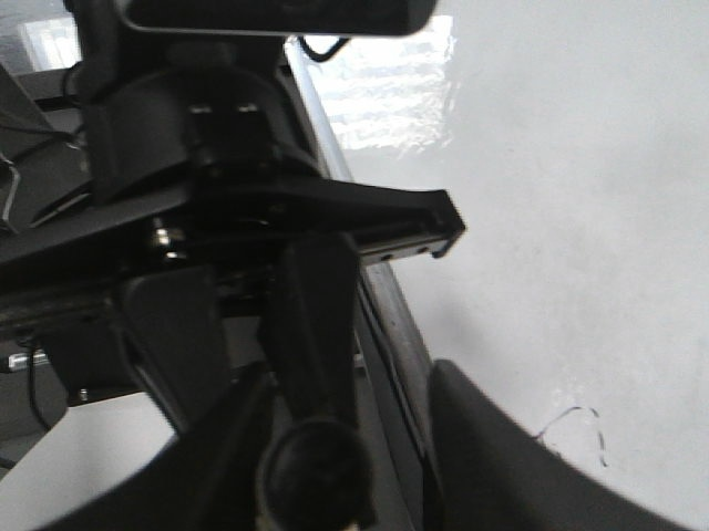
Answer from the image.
I'd like the distance from the camera to the spot at x=177, y=24.
Answer: The spot at x=177, y=24 sits about 13.4 centimeters away.
Distance of the spot at x=556, y=264 relative to the spot at x=164, y=478?
Answer: roughly 23.8 centimeters
Which is at less depth: the spot at x=346, y=312 or the spot at x=502, y=332?
Answer: It's the spot at x=346, y=312.
Estimate the distance between the camera and the spot at x=163, y=170.
Answer: Around 13.8 centimeters.
how far is it the spot at x=502, y=332 to the spot at x=371, y=222
Answer: roughly 14.0 centimeters
In terms of distance from the camera, does the spot at x=164, y=478 exceed the spot at x=556, y=264? (yes/no)
Answer: no
How far away does the spot at x=371, y=222 sit from the point where this was shot?
Answer: That's 16.6 centimeters.
